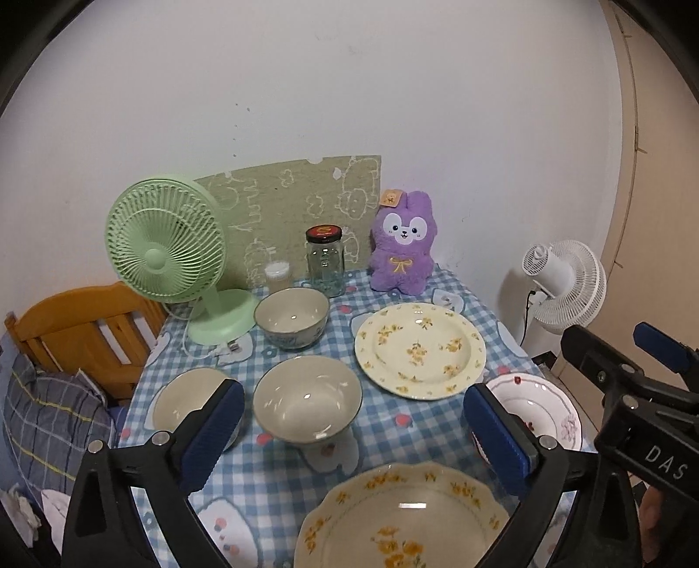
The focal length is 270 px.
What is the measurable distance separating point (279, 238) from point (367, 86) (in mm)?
384

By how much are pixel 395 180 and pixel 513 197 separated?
0.368m

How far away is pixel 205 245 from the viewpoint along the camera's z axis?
1.082 ft

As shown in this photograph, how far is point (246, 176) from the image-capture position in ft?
1.539

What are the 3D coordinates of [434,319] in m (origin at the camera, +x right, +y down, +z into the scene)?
(0.144, 0.025, 0.458)

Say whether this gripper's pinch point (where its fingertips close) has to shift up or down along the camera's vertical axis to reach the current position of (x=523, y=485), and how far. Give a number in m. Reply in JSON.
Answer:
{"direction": "down", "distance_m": 0.018}

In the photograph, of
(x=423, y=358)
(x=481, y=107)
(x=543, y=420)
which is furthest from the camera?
(x=481, y=107)

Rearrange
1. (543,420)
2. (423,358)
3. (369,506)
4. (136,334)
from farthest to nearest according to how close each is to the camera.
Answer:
(136,334) > (423,358) > (543,420) > (369,506)

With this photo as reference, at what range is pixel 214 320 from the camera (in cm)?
48.3

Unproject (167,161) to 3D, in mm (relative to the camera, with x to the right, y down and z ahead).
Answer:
(-381, -297, 397)

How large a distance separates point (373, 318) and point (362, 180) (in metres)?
0.299

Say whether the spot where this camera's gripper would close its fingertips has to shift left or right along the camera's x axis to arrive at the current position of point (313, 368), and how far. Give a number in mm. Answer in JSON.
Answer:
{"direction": "left", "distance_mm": 49}

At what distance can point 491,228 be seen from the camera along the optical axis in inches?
25.97

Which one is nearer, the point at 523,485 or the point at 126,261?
the point at 523,485

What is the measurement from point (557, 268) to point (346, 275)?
556 millimetres

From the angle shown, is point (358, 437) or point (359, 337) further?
point (359, 337)

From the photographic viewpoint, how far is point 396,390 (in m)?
0.333

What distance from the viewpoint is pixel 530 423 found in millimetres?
287

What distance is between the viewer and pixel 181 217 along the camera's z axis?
0.947ft

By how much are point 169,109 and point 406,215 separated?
0.555m

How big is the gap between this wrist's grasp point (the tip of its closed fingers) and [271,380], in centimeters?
21.5

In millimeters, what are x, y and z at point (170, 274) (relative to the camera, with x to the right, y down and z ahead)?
(-265, -45, 324)

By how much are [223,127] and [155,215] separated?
10.25 inches

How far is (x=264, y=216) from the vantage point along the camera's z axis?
1.726 ft

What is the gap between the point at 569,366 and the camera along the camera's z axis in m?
1.044

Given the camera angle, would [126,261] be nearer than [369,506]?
No

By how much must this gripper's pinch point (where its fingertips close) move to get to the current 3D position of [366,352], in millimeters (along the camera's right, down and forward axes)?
(21, 35, 260)
